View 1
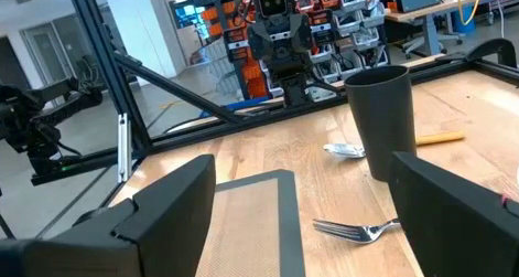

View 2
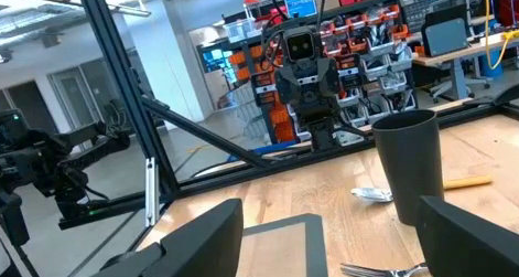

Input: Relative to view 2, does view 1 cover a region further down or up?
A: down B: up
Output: A
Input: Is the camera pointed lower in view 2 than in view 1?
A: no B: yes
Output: A
